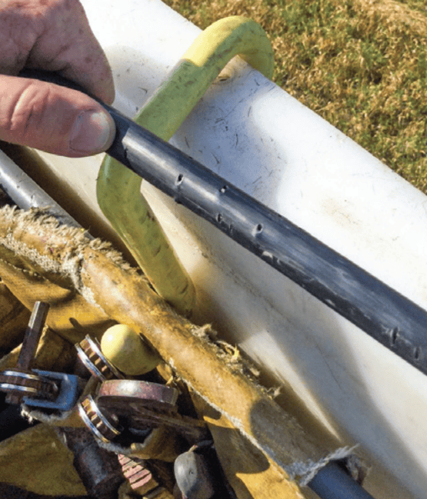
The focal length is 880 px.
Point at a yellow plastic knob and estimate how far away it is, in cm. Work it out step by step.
Position in the image: (128, 350)
Edges: (105, 332), (152, 369)
Span in pixels = √((152 − 105)² + (369 − 332)²) = 60 px
True span ≈ 2.8 cm
Distance from the camera = focal length × true span ÷ span in pixels = 880 × 2.8 ÷ 60 = 41.1 cm
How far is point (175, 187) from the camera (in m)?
0.314
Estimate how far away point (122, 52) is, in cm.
42.4
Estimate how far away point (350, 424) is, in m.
0.412
